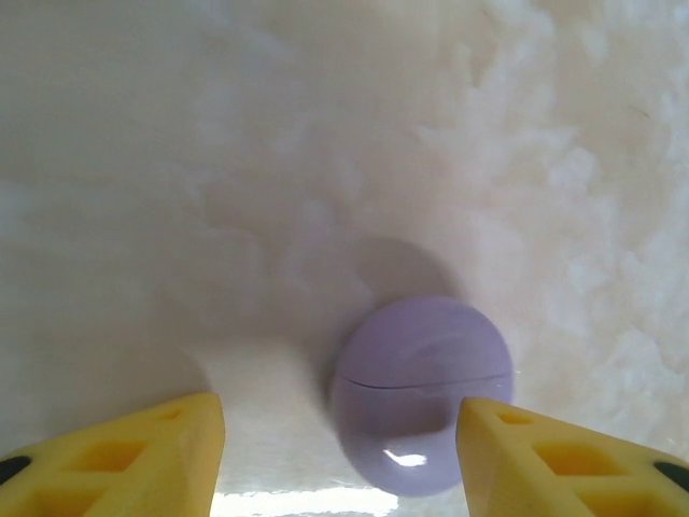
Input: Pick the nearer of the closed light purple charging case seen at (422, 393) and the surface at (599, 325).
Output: The closed light purple charging case seen at (422, 393).
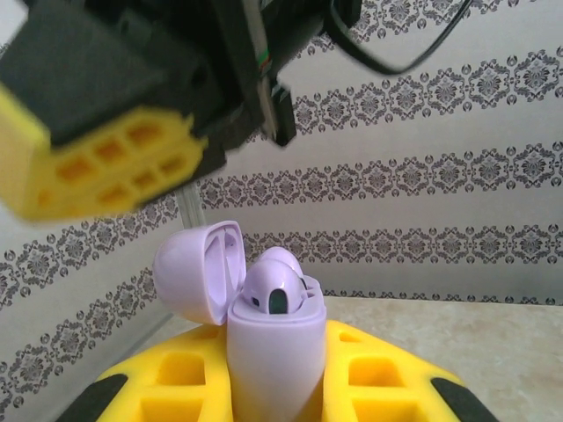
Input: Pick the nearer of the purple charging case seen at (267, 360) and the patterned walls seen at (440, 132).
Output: The purple charging case.
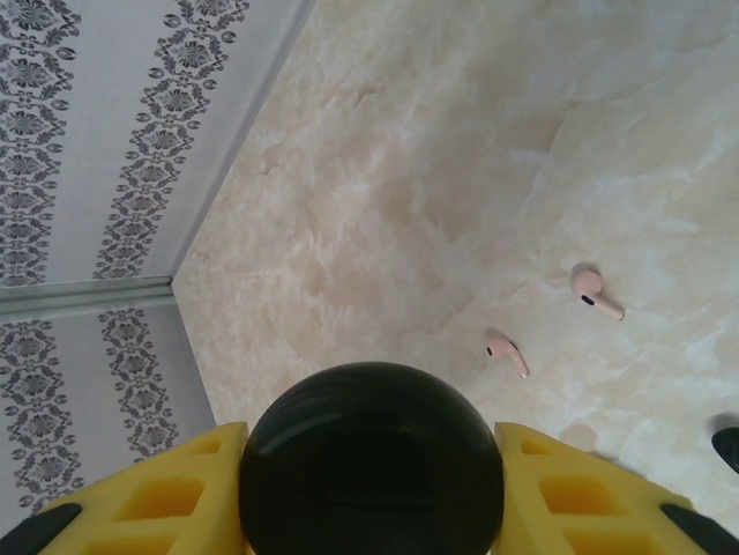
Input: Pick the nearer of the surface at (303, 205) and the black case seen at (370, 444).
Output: The black case seen at (370, 444).
